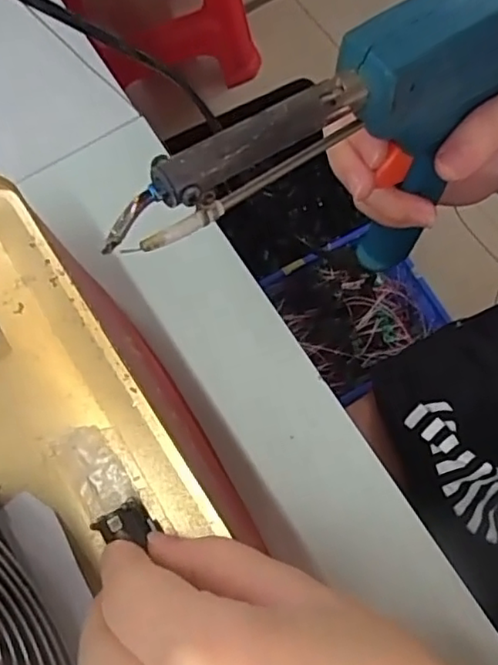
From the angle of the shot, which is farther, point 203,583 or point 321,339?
point 321,339

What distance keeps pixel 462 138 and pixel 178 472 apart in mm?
178

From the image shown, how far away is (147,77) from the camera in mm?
1244

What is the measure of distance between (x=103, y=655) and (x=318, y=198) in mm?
1052

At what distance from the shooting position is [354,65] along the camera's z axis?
214 millimetres

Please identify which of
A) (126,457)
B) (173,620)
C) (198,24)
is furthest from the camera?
(198,24)

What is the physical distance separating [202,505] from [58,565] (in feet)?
0.172

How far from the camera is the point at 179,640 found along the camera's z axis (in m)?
0.128

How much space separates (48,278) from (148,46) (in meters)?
1.024

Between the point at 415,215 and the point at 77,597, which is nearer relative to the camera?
the point at 77,597

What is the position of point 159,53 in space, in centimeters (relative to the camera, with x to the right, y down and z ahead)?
(-15.6, -49.5, 116.8)

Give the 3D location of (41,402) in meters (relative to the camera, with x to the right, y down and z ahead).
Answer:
(-0.078, 0.028, 0.236)

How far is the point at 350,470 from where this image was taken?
0.274 metres

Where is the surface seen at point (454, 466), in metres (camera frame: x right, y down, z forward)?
(0.136, 0.089, 0.387)

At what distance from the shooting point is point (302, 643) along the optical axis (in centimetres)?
13.4

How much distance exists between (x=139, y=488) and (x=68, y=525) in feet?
0.090

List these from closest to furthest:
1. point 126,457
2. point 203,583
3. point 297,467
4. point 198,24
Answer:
point 203,583
point 126,457
point 297,467
point 198,24

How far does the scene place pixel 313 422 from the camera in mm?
284

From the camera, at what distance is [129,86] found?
1.265 metres

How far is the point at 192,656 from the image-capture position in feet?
0.407

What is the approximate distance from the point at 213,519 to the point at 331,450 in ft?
0.281

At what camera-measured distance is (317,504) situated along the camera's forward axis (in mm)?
270

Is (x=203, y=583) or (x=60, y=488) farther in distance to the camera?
(x=60, y=488)
